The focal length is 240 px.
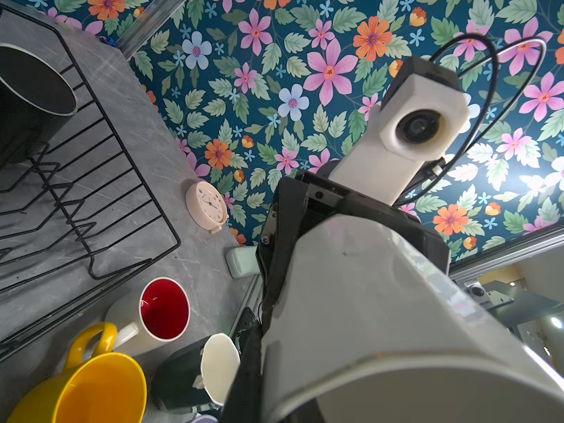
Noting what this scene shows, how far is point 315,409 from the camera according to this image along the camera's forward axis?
6.0cm

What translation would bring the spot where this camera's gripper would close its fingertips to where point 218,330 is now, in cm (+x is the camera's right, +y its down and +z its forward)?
(-13.5, 19.2, 41.5)

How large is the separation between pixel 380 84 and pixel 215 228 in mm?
561

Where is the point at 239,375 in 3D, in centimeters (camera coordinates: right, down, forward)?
(-1.3, 4.6, 7.0)

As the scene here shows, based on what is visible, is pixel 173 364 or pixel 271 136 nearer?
pixel 173 364

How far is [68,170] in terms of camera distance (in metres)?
0.367

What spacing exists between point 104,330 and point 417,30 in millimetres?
813

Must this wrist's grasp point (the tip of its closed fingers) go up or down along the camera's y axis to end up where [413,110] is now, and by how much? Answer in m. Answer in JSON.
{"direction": "up", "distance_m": 0.103}

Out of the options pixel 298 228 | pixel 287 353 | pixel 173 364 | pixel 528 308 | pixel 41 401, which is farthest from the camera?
pixel 528 308

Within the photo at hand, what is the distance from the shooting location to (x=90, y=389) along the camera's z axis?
0.255 metres

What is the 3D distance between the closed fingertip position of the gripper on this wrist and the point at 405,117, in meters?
0.132

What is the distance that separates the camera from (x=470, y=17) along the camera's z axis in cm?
56.7

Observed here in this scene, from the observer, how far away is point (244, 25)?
0.632 m

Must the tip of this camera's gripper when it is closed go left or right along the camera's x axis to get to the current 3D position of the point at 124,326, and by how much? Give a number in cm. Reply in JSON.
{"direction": "left", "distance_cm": 18.8}

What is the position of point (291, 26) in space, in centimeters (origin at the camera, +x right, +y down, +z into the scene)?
(2.3, -44.8, 61.9)

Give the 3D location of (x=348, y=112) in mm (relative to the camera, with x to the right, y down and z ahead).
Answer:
(180, -252, 658)

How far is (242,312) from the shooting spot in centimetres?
60.3

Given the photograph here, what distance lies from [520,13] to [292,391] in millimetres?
854

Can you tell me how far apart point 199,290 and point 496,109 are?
2.702ft

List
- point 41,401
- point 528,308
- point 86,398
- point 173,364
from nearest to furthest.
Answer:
point 41,401
point 86,398
point 173,364
point 528,308

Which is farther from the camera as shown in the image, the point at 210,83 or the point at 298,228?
the point at 210,83

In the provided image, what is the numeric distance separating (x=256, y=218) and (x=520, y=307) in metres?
0.744

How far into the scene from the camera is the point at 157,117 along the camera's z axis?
646 millimetres

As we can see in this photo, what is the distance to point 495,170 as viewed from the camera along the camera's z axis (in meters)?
0.650

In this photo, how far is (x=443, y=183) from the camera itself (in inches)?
26.71

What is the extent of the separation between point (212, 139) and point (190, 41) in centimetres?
25.1

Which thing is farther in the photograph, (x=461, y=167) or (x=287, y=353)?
(x=461, y=167)
